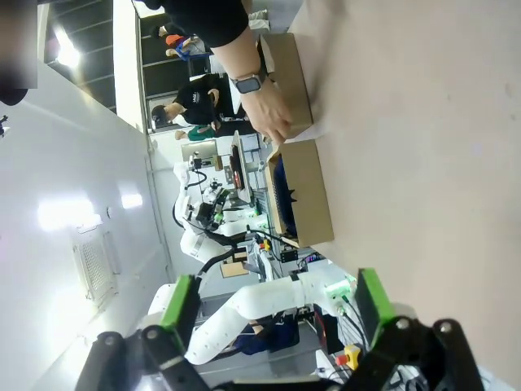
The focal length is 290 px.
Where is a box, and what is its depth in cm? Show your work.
Location: (303, 170)
Edge pixels: (287, 143), (306, 246)
Apparent span = sqrt((306 - 287)^2 + (246 - 143)^2) = 105 px
True span ≈ 23.4 cm
Depth = focal length * true span / apparent span = 290 * 23.4 / 105 = 64.6 cm
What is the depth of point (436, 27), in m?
0.226
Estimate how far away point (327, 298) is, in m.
0.918
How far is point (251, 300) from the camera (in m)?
0.864
